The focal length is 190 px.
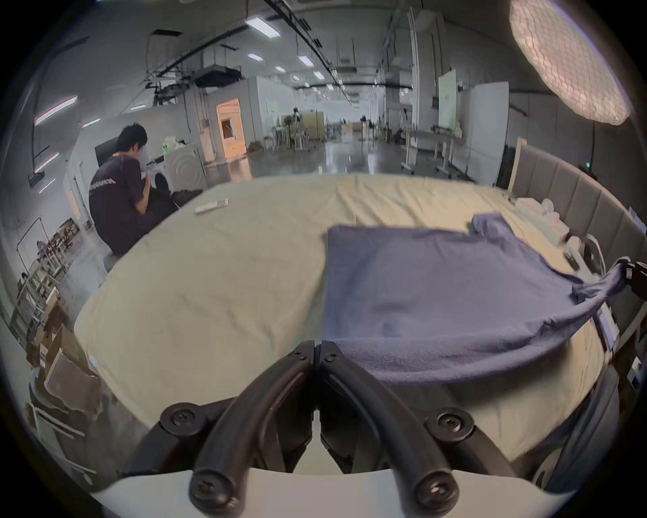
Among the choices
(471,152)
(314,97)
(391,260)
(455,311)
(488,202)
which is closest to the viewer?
(455,311)

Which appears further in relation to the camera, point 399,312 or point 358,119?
point 358,119

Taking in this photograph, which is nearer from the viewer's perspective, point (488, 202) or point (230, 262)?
point (230, 262)

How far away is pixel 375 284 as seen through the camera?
338 mm

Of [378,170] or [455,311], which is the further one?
[378,170]

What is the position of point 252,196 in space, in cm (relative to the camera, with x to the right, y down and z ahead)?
(-31.0, -27.8, 77.1)

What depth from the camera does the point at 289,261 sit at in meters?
0.406

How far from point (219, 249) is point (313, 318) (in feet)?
1.099

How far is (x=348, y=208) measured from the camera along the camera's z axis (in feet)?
1.928

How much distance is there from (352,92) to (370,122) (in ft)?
4.359

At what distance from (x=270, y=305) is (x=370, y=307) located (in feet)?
0.557

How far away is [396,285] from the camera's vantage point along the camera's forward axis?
333mm

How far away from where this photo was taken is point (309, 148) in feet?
17.255

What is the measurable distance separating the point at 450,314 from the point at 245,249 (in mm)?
464

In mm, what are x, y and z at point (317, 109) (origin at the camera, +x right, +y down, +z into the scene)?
(-225, -5354, 5430)

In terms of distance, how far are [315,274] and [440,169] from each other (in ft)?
12.375

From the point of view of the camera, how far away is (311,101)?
17.263ft

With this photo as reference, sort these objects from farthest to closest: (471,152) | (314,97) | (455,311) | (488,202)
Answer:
(314,97) → (471,152) → (488,202) → (455,311)

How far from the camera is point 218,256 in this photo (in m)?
0.440

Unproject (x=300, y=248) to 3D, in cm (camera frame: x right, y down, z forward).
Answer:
(-5.4, -2.6, 43.7)

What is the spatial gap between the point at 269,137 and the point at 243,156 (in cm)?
111.1

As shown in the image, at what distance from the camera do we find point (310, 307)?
0.309m

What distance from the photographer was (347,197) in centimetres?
66.4
